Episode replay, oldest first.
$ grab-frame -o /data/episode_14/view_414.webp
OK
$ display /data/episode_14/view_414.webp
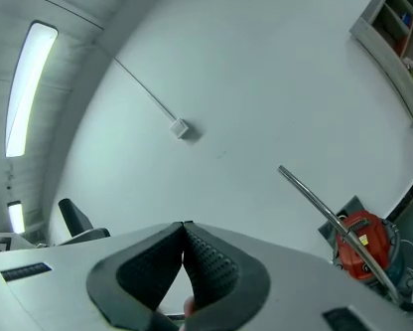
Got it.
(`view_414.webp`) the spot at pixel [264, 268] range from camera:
6 cm
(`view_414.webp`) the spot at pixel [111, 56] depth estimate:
88 cm
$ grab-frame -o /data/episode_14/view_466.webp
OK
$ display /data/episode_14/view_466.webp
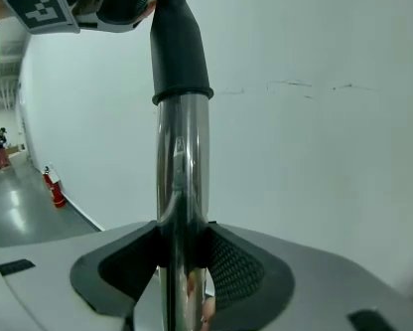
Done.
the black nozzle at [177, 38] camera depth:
9 cm
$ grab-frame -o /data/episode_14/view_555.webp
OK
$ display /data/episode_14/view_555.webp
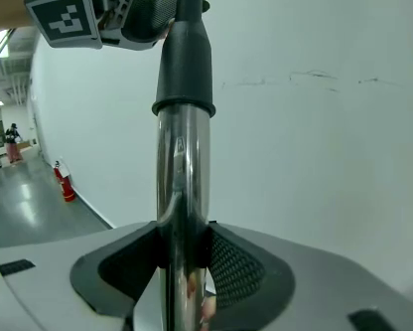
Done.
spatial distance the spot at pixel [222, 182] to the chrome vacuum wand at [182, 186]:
30 cm
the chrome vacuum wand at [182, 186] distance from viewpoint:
9 cm
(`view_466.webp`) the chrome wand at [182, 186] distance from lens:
9 cm
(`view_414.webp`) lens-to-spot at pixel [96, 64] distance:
94 cm
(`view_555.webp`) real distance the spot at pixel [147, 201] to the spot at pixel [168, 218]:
54 cm
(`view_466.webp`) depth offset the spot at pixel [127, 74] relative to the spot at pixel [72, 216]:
-69 cm
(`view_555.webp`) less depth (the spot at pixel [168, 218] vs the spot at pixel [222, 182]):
the spot at pixel [168, 218]
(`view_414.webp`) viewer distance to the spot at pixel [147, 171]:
96 cm
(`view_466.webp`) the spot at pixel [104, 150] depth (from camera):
55 cm
